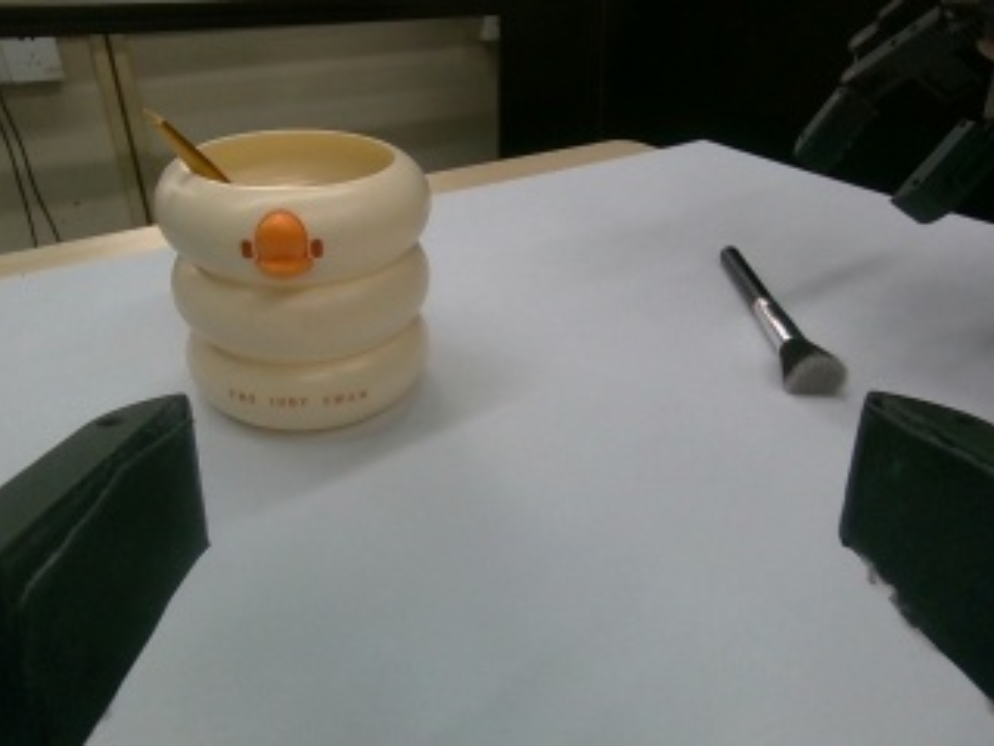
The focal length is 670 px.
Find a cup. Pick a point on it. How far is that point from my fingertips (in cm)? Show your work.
Where the fingertips would meet: at (515, 412), depth ≈ 11.2 cm
Cup: at (296, 287), depth ≈ 23.5 cm
Ahead = object depth - fingertip depth = 23.5 - 11.2 = 12.3 cm
Right of the fingertips ≈ -6.5 cm
Down from the fingertips ≈ -3.6 cm
Total distance = √(ahead² + right² + down²) = √(12.3² + (-6.5)² + (-3.6)²) = 14.4 cm
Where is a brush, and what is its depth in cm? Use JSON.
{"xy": [778, 318], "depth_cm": 34.3}
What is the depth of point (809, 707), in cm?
18.1
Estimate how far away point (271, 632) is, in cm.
19.5
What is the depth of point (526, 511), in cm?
24.0
